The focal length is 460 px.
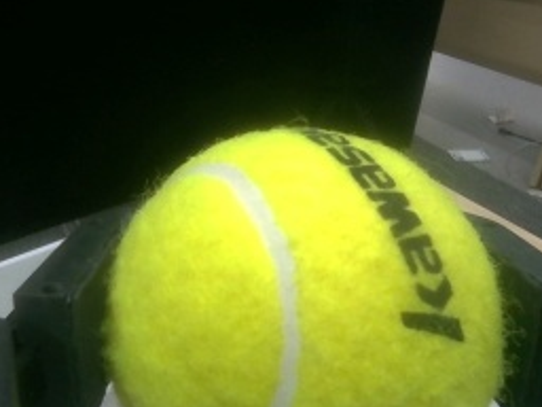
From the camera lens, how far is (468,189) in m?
1.649

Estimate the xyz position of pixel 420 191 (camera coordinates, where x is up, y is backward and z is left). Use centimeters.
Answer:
(0.2, -6.9, -2.2)

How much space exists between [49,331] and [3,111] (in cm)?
105.7

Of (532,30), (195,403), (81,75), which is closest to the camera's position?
(195,403)

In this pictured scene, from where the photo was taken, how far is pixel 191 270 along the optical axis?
61 millimetres

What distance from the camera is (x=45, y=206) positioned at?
1.148m

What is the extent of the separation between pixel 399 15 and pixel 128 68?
696mm

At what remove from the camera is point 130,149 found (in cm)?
117.3

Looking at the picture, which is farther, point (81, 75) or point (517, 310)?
point (81, 75)

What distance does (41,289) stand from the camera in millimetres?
67

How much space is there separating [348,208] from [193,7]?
1082mm

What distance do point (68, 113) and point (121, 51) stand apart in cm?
18.5

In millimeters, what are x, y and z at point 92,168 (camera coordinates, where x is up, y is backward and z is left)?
(89, -1151, 457)

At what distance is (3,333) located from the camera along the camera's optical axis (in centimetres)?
6.2

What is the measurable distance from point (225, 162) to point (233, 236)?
0.013 m

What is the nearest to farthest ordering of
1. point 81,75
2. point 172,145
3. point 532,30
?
1. point 81,75
2. point 172,145
3. point 532,30

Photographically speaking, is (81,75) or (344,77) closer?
(81,75)

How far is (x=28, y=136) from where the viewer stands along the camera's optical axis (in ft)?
3.309

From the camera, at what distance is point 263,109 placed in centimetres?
130.0

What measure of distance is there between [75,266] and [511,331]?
0.072m

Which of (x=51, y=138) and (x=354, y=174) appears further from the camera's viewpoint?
(x=51, y=138)

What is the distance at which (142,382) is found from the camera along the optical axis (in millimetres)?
66

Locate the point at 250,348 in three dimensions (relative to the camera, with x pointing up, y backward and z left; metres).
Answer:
(-0.018, -0.057, 0.003)
